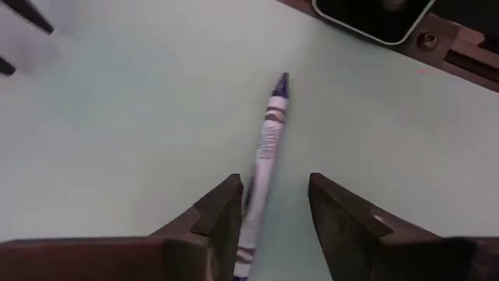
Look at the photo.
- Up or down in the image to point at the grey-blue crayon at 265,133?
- up
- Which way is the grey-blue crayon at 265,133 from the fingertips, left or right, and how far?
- left: 0.004 m
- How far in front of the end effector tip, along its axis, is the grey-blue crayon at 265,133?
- 0.011 m
